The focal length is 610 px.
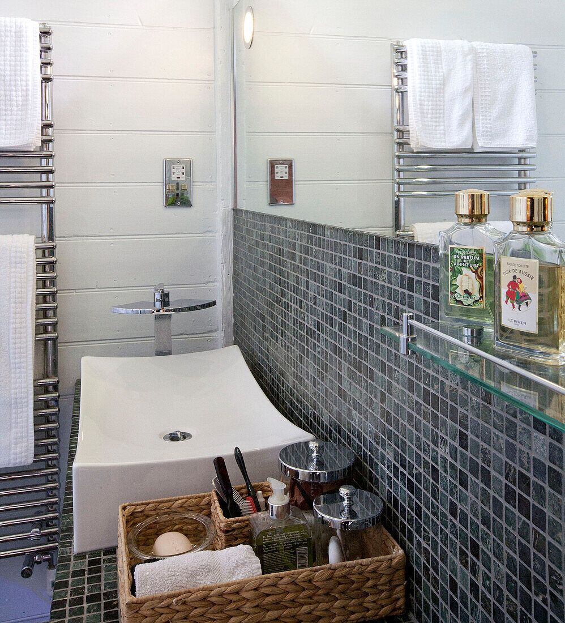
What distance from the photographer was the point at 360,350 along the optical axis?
0.92 m

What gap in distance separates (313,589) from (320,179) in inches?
26.7

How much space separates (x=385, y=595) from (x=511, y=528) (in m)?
0.26

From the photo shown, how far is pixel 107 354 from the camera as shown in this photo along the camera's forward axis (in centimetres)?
193

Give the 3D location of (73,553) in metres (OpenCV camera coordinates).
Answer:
(-0.32, 0.37, 0.95)

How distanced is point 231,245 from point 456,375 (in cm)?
139

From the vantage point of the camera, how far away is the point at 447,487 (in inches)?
26.5

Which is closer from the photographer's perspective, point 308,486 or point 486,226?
point 486,226

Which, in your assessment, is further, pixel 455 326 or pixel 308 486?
pixel 308 486

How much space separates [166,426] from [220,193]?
881mm

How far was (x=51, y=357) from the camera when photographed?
1845mm

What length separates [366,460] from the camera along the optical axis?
0.91 metres

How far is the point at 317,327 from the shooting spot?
1.12 m

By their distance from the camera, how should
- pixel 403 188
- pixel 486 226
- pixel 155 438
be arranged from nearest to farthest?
pixel 486 226 → pixel 403 188 → pixel 155 438

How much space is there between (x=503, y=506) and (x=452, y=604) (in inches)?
7.0

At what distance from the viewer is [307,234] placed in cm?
115

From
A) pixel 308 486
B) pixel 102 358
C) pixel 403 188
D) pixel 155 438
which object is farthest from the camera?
pixel 102 358

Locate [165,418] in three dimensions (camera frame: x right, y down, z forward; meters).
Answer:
(-0.26, 0.24, 1.35)

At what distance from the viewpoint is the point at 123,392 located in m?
1.46

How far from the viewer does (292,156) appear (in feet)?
4.14

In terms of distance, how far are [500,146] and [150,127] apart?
150 cm

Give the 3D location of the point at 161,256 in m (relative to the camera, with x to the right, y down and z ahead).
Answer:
(-0.38, -0.17, 1.94)

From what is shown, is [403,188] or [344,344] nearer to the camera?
[403,188]
